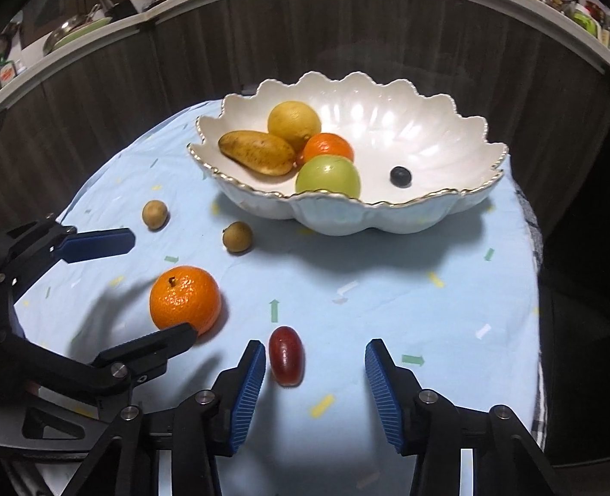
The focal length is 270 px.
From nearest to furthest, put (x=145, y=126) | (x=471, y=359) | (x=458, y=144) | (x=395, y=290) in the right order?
(x=471, y=359) < (x=395, y=290) < (x=458, y=144) < (x=145, y=126)

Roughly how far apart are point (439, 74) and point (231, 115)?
0.49 m

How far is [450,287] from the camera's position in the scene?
162 millimetres

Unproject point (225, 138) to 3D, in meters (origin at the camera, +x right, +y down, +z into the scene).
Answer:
(-0.075, -0.104, 0.228)

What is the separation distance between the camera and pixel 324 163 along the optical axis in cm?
18.1

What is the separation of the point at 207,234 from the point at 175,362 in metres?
0.11

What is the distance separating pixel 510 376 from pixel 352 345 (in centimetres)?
10.6

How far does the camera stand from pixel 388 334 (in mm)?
146

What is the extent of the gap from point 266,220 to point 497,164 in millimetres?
197

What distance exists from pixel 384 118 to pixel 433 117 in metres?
0.06

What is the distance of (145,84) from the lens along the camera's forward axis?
70.8 cm

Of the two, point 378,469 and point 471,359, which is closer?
point 378,469

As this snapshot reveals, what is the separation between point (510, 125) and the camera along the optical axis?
0.43 m

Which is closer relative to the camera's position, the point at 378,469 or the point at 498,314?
the point at 378,469

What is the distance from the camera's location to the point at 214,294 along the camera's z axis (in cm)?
14.9

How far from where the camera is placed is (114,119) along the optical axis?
66.0cm

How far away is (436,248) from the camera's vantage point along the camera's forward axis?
185 millimetres

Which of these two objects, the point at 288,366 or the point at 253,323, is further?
the point at 253,323

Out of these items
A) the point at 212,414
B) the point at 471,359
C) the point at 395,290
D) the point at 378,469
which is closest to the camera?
the point at 212,414

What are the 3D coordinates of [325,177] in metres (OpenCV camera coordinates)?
(0.014, -0.048, 0.178)

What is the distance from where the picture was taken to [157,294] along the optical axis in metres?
0.14

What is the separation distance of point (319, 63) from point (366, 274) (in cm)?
62.6

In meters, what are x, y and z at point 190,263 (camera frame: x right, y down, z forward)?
(-0.090, 0.010, 0.195)
